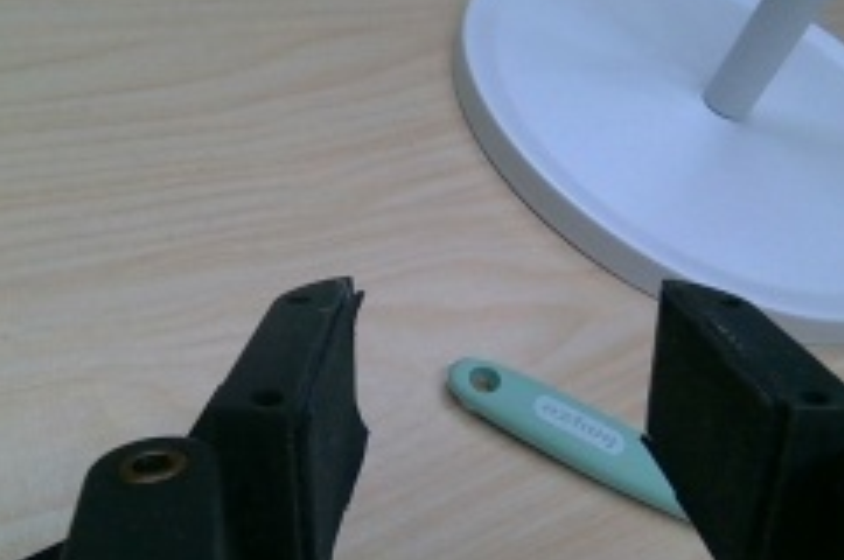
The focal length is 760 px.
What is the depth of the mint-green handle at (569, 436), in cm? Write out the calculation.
True span: about 1.5 cm
Opposite edges: (557, 461), (584, 408)
Span in pixels = sqrt((584 - 557)^2 + (461 - 408)^2) = 59 px
Depth = focal length * true span / span in pixels = 760 * 1.5 / 59 = 19.3 cm
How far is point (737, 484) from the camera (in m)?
0.087
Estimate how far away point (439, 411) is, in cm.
19.1
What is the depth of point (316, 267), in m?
0.207
